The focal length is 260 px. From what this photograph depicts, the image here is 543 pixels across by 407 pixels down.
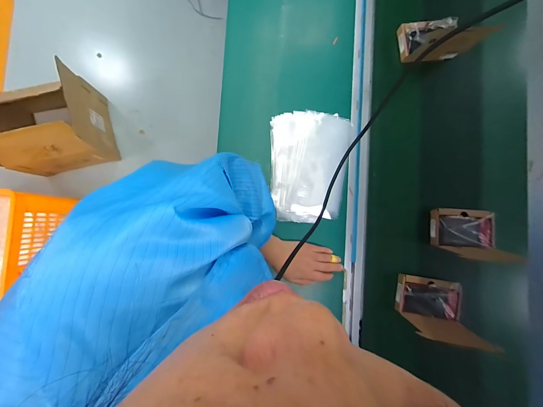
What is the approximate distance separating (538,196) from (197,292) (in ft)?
0.928

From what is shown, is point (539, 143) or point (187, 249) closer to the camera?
point (187, 249)

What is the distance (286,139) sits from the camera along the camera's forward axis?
575 mm

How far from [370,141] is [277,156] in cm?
22.5

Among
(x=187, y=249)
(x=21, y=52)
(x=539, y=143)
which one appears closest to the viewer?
(x=187, y=249)

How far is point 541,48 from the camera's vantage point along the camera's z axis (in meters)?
0.232

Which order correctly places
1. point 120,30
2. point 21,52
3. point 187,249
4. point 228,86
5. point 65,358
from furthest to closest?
1. point 120,30
2. point 21,52
3. point 228,86
4. point 187,249
5. point 65,358

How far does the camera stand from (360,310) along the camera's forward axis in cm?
59.1

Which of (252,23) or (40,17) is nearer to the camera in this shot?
(252,23)

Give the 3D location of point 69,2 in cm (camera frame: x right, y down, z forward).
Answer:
(-115.9, -115.6, 148.5)

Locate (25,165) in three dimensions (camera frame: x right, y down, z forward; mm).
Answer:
(-1029, -160, 1085)

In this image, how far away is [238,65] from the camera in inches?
23.16

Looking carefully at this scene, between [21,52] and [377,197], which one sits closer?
[377,197]

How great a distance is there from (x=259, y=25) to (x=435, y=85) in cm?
45.7

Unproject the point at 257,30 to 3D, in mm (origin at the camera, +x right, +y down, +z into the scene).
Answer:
(-32, -403, 604)

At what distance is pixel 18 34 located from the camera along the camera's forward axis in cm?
133.8

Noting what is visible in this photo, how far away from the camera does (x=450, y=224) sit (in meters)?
0.611

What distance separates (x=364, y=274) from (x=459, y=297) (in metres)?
0.211

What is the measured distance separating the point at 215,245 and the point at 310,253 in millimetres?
402

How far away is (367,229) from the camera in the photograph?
1.964ft

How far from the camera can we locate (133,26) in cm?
159.6

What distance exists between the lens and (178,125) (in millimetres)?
1280

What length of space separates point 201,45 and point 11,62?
979mm
